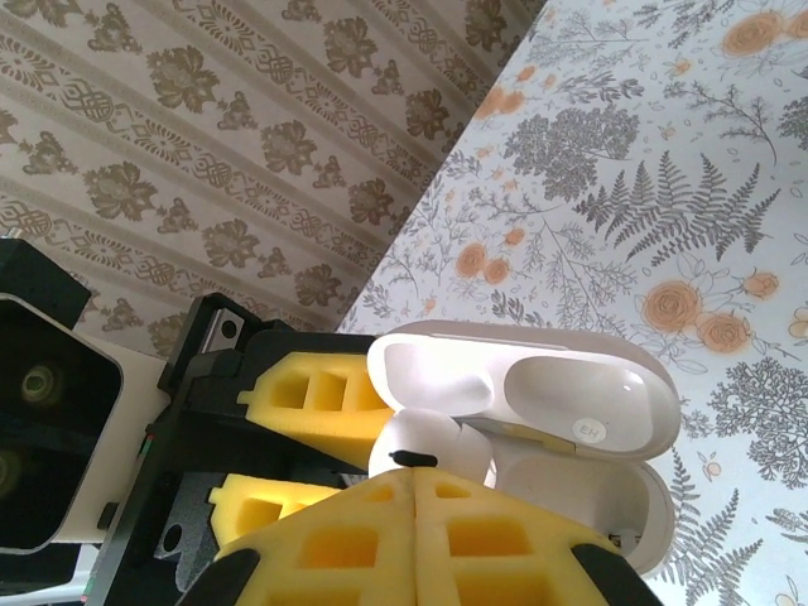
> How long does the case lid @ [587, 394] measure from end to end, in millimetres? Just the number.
58
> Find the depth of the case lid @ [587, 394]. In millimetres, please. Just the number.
85
